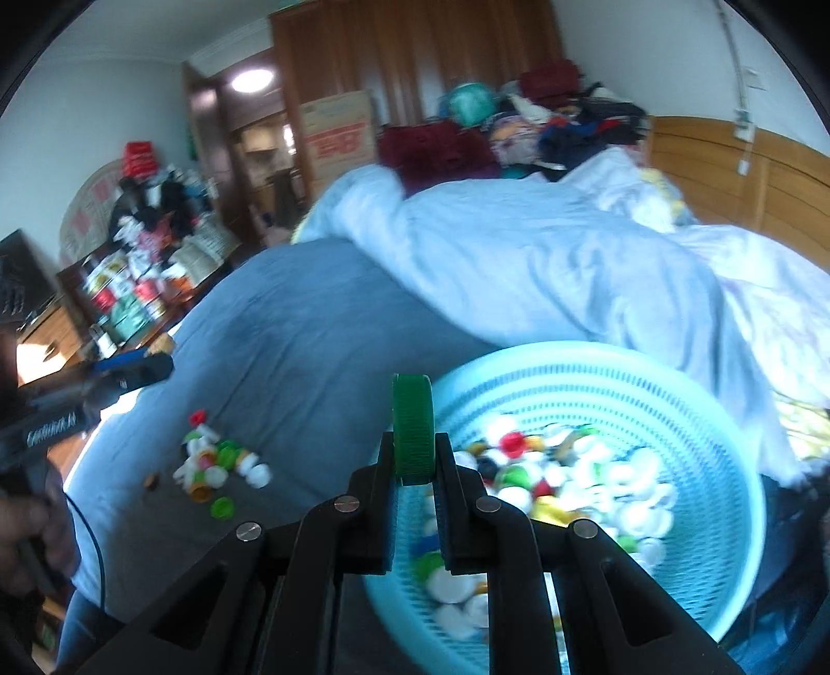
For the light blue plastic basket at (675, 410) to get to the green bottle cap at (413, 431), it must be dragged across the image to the left.
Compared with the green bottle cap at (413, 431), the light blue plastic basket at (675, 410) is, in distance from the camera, farther.
